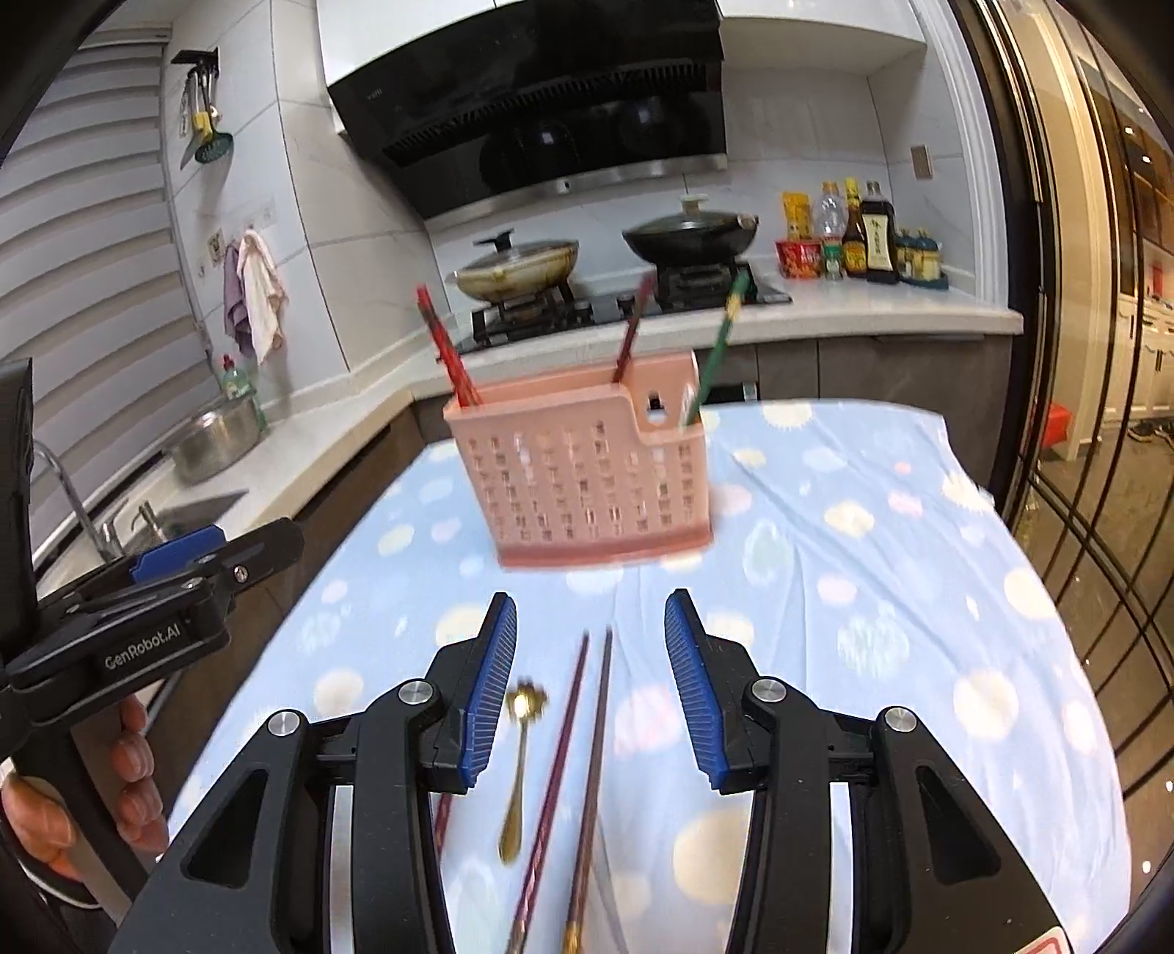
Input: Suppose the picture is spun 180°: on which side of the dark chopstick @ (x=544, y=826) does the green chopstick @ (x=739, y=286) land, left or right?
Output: left
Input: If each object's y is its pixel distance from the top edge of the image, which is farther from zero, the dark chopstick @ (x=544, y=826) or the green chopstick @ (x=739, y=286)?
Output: the dark chopstick
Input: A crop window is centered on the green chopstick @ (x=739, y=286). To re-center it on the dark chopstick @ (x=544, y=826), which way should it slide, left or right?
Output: left
